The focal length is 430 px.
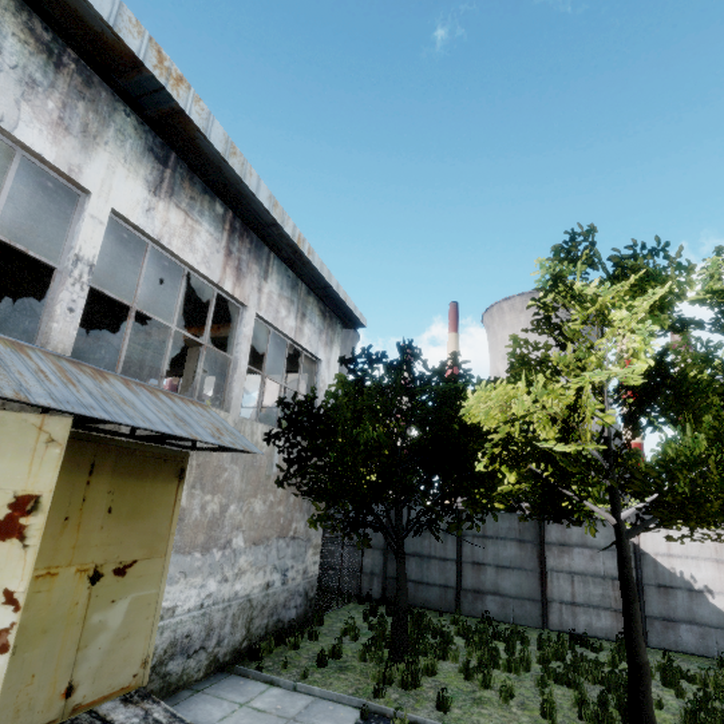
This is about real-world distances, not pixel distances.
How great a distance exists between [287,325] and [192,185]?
4.33 m

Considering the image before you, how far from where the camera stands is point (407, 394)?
970cm

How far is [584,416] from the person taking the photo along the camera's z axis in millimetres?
8676

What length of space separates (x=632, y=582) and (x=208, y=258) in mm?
10773

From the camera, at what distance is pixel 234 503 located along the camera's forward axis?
9571mm

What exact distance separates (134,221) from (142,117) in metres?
2.08

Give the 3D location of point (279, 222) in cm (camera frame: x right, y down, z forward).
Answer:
(-201, -335, 1055)

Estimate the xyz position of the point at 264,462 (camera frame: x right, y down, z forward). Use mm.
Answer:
(-2469, 2561, 10713)

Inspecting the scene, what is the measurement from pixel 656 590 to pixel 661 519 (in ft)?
26.7

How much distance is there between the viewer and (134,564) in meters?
7.05

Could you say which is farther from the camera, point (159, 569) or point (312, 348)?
point (312, 348)

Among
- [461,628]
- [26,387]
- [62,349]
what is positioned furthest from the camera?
[461,628]

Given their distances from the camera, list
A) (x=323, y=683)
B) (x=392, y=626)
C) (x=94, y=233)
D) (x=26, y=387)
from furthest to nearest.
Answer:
(x=392, y=626) → (x=323, y=683) → (x=94, y=233) → (x=26, y=387)

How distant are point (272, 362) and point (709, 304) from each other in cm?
1374

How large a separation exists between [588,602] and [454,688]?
760cm

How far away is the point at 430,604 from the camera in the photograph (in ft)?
51.4

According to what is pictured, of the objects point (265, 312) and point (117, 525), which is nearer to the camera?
point (117, 525)

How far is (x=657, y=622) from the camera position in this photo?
13221 millimetres

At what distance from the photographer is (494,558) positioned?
50.3 feet

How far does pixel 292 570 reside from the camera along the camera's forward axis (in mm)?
11700

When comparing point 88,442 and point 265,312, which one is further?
point 265,312

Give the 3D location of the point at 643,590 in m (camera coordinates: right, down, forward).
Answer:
(9.10, 7.44, 13.57)

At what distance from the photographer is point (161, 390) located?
769cm
